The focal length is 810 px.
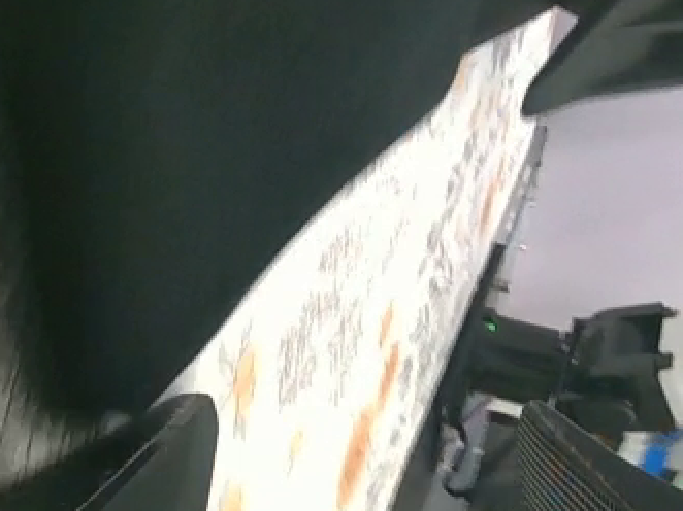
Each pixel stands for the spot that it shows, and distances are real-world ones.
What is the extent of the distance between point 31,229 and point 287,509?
15.7cm

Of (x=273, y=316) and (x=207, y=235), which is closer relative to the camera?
(x=207, y=235)

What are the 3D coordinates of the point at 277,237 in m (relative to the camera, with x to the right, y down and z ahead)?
(-0.011, -0.003, 0.140)

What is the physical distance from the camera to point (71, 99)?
0.087 metres

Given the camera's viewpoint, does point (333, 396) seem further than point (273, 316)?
Yes

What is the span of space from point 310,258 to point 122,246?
4.02 inches

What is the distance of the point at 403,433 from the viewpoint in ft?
1.333

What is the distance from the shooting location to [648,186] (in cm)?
79.7

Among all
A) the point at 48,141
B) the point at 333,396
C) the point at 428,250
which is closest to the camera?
the point at 48,141

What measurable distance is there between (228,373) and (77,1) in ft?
0.315

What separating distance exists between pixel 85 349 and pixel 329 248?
0.112 meters

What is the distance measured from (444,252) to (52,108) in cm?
32.0

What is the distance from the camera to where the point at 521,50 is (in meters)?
0.483

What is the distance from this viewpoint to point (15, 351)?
3.89 inches

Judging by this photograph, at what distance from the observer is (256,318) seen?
0.569ft

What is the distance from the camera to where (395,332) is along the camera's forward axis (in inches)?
12.84

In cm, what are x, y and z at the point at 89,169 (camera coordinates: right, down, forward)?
(-2.8, -0.9, 9.2)

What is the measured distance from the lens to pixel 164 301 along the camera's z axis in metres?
0.110

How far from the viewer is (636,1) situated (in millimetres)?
256

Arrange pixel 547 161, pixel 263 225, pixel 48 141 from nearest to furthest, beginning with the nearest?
pixel 48 141 < pixel 263 225 < pixel 547 161

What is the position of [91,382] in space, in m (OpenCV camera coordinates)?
(-0.034, 0.017, 0.109)

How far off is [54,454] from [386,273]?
18.3 cm
